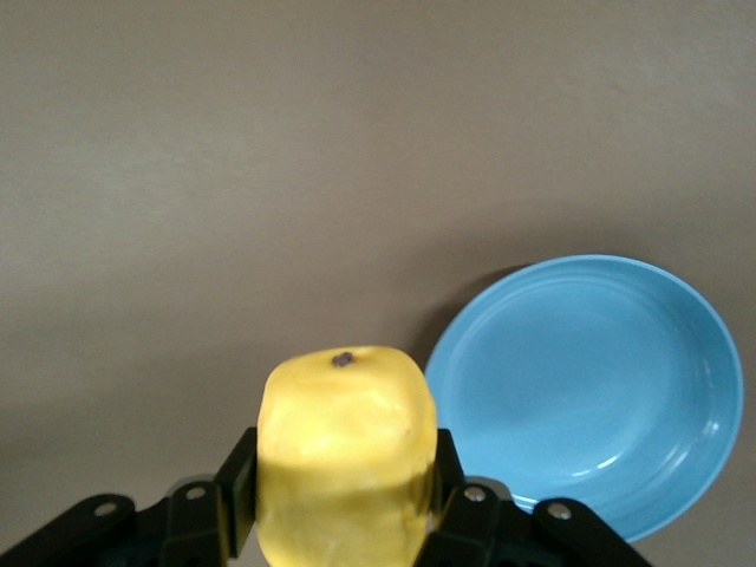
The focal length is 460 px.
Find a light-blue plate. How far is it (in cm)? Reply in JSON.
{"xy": [586, 378], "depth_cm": 29.7}
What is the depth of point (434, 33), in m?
0.263
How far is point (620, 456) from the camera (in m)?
0.305
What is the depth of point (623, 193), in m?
0.278
